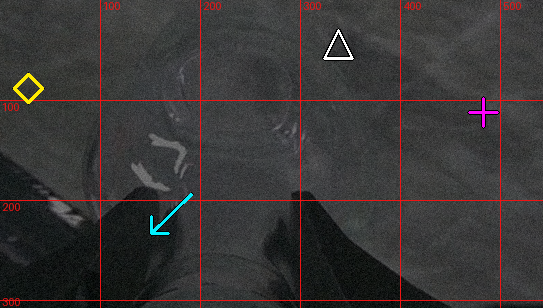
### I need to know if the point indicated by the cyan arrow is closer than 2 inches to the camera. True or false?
False.

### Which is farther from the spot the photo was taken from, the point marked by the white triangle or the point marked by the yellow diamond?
point marked by the yellow diamond

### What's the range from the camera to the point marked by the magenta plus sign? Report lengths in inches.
12.2

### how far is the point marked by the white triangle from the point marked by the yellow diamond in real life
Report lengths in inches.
9.4

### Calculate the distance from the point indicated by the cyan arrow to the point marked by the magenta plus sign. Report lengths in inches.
9.0

